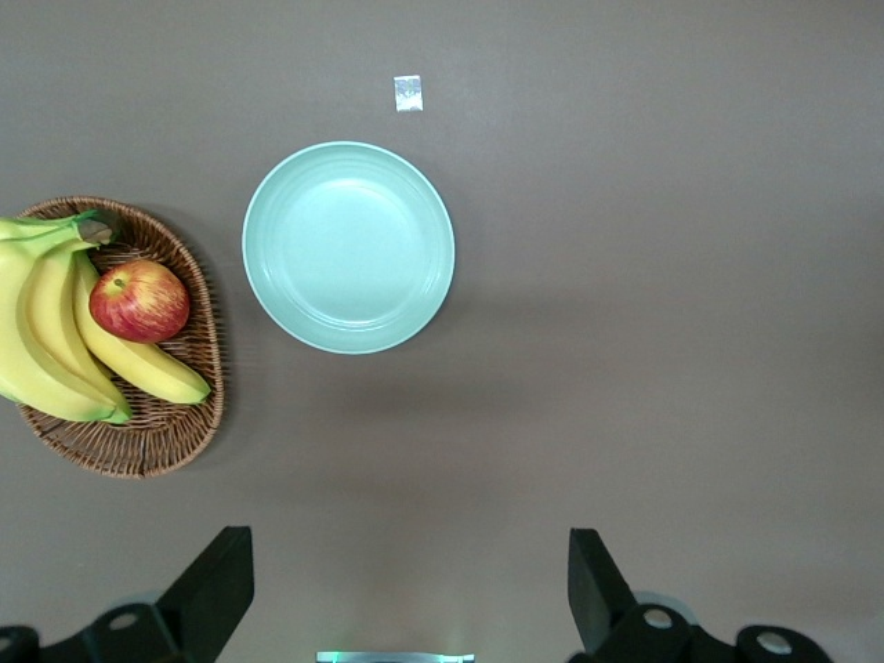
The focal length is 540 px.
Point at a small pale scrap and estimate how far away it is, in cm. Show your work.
Pixel: (409, 97)
Endpoints: (406, 77), (410, 111)
Apparent size = sqrt((410 - 406)^2 + (111 - 77)^2) = 34 px
Physical size ≈ 3.0 cm
Depth = focal length * physical size / apparent size = 540 * 3.0 / 34 = 47.6 cm
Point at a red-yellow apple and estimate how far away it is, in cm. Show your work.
Pixel: (140, 303)
Endpoints: (139, 260), (139, 341)
Apparent size = 341 - 260 = 81 px
Physical size ≈ 7.3 cm
Depth = focal length * physical size / apparent size = 540 * 7.3 / 81 = 48.7 cm
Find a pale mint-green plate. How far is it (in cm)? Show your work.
Pixel: (348, 235)
Endpoints: (243, 247), (453, 247)
Apparent size = 453 - 243 = 210 px
Physical size ≈ 19.6 cm
Depth = focal length * physical size / apparent size = 540 * 19.6 / 210 = 50.4 cm
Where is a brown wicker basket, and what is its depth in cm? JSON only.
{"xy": [163, 435], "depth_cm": 56.1}
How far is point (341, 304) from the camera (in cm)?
53.3
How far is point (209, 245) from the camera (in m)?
0.520
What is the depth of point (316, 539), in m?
0.610
